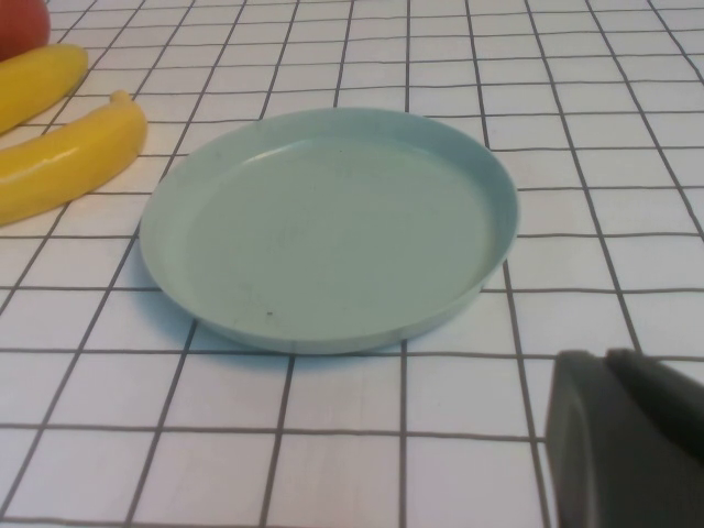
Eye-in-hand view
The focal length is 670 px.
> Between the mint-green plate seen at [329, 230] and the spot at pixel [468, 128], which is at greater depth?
spot at pixel [468, 128]
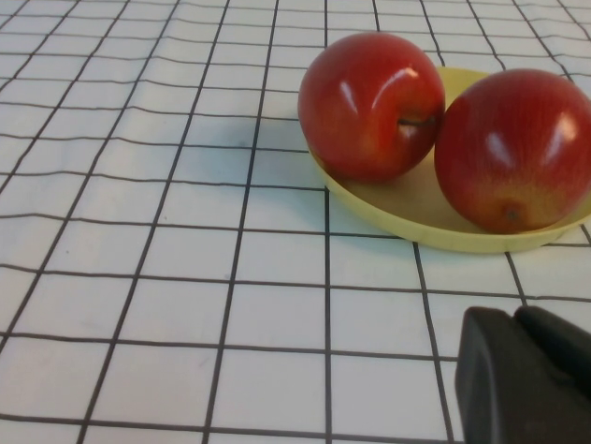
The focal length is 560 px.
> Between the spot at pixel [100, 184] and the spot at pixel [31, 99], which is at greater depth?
spot at pixel [31, 99]
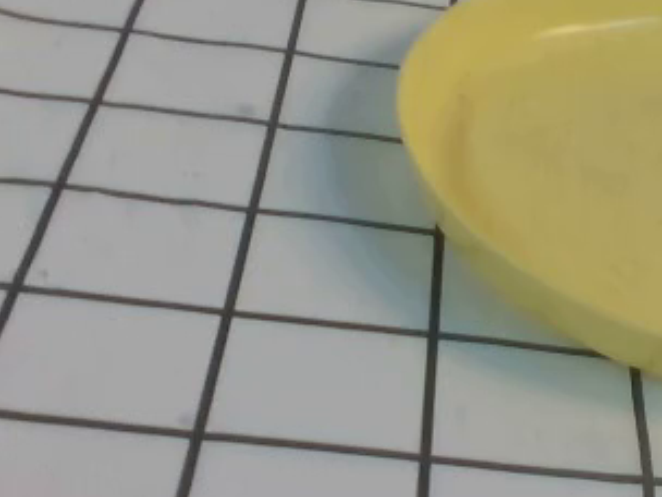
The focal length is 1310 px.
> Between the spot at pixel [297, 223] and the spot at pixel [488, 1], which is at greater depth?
spot at pixel [488, 1]
